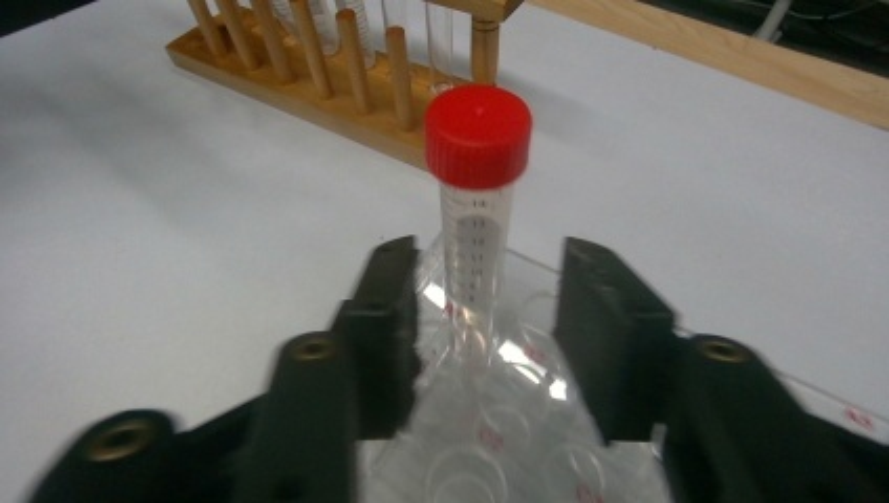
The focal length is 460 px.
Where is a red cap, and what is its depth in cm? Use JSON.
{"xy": [476, 116], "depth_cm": 8.6}
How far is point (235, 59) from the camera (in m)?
0.298
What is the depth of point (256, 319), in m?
0.205
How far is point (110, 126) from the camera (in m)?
0.285
